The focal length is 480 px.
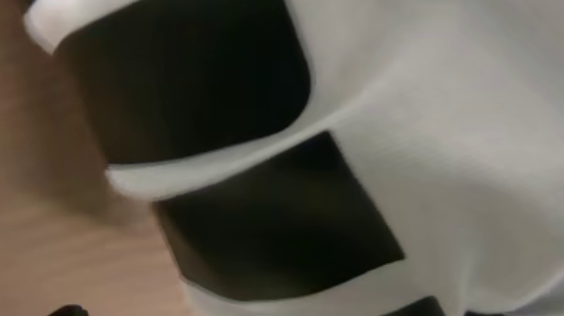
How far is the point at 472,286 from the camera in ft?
0.33

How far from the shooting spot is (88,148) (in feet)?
0.37

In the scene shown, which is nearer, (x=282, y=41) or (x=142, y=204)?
(x=282, y=41)

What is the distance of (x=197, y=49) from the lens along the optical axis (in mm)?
94

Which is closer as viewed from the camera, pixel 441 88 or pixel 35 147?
pixel 441 88

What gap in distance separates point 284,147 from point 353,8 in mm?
30

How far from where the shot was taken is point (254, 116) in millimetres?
97

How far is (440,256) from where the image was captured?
0.331 ft

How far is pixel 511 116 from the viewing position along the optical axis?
3.72 inches

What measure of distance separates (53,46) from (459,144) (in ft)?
0.29

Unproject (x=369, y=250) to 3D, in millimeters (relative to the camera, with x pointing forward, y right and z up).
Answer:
(102, 19, -20)

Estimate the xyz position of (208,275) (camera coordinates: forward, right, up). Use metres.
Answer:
(0.109, -0.017, -0.027)

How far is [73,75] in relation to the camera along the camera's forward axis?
0.343ft

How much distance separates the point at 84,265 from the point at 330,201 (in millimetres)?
68

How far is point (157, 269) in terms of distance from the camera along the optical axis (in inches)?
4.66

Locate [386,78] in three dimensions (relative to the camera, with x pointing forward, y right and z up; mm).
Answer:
(94, 20, 16)

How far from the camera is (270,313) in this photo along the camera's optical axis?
0.11 meters

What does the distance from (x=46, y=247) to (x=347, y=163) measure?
0.268ft

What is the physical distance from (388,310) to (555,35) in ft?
0.21

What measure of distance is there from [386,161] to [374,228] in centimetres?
1.5
